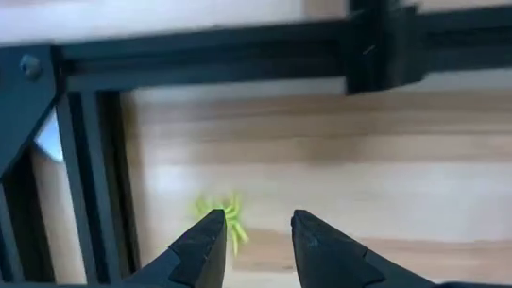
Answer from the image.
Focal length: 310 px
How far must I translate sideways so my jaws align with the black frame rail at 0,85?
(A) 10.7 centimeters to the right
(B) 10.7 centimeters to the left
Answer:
(B) 10.7 centimeters to the left
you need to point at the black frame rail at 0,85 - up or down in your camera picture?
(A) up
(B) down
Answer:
(A) up
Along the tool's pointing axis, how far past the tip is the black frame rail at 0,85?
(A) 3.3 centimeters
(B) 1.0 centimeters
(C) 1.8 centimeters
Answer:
(A) 3.3 centimeters
